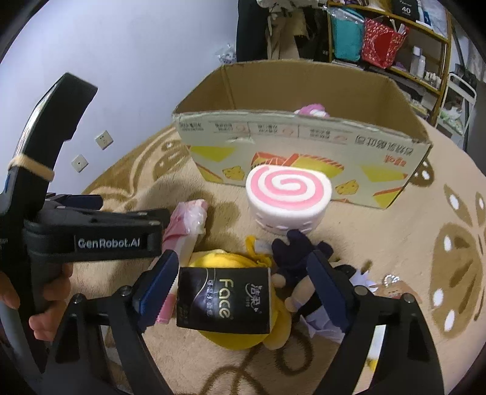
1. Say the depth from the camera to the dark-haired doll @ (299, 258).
144 mm.
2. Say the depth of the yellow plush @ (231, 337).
115 mm.
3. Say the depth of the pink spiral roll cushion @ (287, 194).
157 mm.
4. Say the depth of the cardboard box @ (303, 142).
143 mm.
